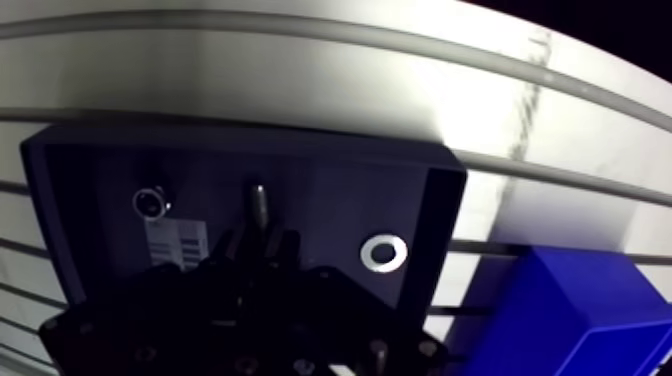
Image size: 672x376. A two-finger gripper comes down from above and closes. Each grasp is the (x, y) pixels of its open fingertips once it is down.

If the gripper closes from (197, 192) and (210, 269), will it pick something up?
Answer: No

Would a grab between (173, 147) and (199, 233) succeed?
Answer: No

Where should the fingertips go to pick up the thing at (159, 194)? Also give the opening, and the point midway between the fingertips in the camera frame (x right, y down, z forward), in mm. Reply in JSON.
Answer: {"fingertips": [[129, 168], [186, 221]], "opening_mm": 40, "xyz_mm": [-87, -2, 178]}

